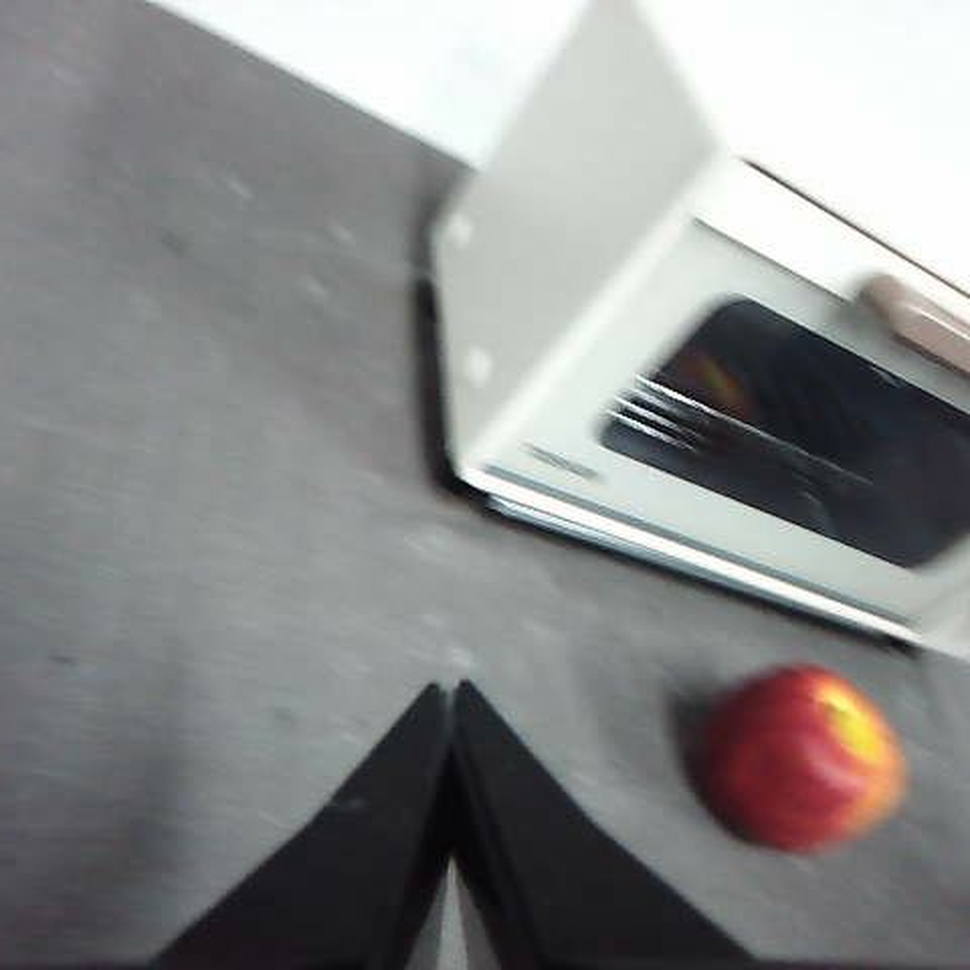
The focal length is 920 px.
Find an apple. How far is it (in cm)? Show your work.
Location: (803, 768)
Edge pixels: (705, 796), (885, 724)
Size in pixels = √((885 - 705)² + (796 - 724)²) = 194 px
Physical size ≈ 8.0 cm
Distance = focal length · physical size / size in pixels = 920 · 8.0 / 194 = 37.9 cm
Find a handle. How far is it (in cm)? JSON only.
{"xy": [928, 328], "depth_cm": 32.7}
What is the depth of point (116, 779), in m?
0.27
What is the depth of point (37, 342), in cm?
36.8
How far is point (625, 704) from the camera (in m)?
0.41
